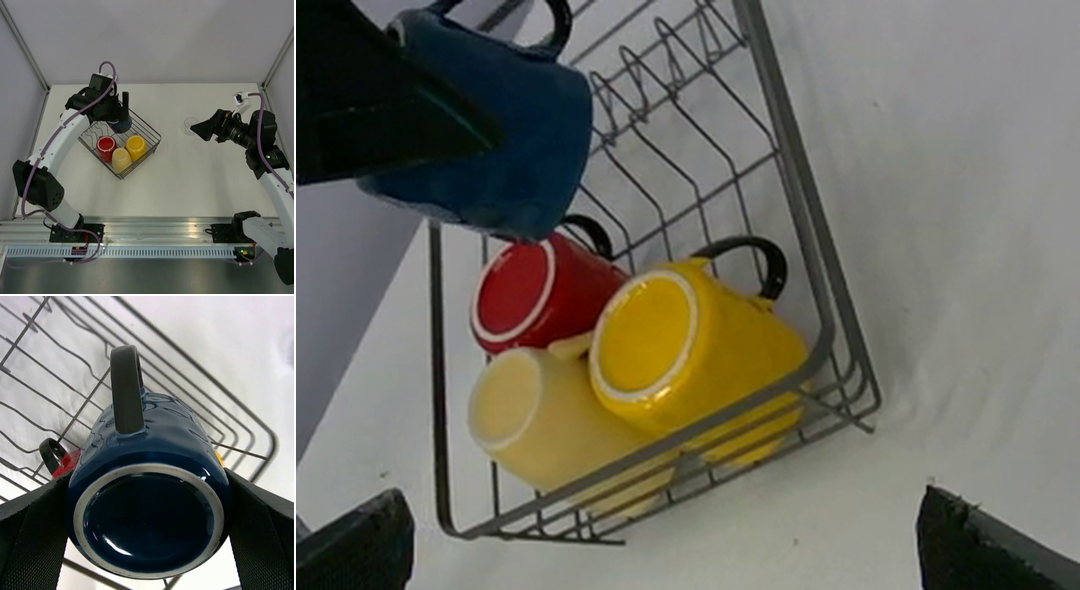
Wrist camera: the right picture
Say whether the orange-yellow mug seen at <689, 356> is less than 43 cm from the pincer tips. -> yes
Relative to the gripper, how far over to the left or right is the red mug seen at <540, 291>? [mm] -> left by 72 mm
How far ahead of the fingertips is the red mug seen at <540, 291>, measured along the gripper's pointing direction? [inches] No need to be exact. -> 11 in
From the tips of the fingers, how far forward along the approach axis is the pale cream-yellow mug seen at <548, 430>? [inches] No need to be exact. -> 8 in
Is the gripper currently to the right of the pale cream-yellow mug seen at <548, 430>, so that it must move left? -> yes
